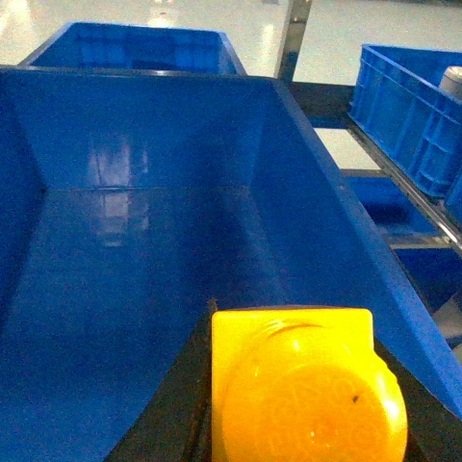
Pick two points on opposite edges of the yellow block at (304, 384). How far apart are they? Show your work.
Physical span ~ 3.2 cm
Edge pixels: (212, 384), (397, 384)
Span in pixels = 397 - 212 = 185 px
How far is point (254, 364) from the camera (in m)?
0.065
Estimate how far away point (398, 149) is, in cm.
76.8
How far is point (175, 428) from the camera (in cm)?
6.2
